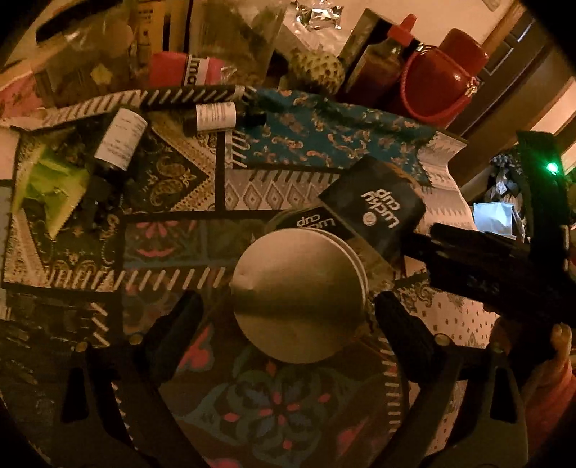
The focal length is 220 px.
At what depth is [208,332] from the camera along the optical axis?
0.119 meters

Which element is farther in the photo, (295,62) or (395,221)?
(295,62)

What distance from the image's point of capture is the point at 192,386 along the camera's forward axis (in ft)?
0.330

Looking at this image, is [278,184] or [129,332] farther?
[278,184]

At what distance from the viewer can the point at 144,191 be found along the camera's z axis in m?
0.143

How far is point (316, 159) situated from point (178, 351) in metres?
0.195

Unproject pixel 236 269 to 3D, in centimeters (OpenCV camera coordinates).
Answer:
(-2.8, 2.0, 11.6)

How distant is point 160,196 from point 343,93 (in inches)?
10.70

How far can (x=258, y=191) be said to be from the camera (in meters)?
0.173

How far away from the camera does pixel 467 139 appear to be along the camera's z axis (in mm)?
1005

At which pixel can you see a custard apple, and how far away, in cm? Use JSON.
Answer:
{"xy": [316, 68], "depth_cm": 20.3}

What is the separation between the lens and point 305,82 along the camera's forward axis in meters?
0.215

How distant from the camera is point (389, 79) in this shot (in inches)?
8.70

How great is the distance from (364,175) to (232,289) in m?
0.098

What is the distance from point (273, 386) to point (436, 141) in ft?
1.144

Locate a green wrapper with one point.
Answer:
(50, 183)

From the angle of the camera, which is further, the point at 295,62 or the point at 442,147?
the point at 442,147

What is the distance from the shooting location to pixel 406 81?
218 mm

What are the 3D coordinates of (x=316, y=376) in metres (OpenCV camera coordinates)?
(0.018, 0.097, 0.124)
